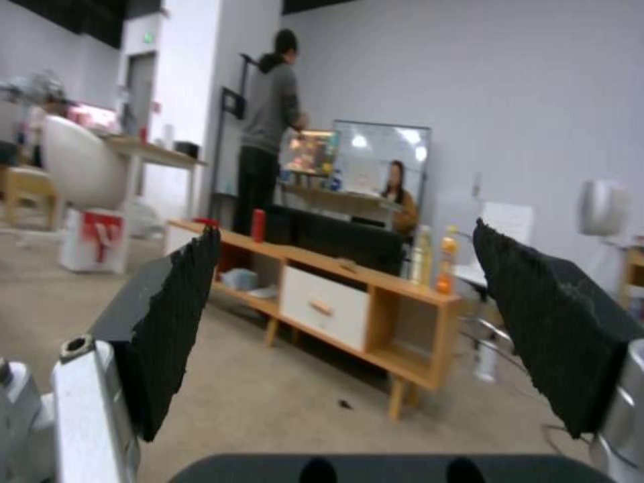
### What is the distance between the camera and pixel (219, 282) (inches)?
Close to 70.6 in.

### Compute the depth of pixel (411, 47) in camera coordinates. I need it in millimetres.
Roughly 4423 mm from the viewpoint.

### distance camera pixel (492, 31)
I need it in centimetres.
389.5 cm, roughly.

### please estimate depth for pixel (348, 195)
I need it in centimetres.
The depth is 276.1 cm.

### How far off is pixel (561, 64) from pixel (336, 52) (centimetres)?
Best guess: 294.8 cm.

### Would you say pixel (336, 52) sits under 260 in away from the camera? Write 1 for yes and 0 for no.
1

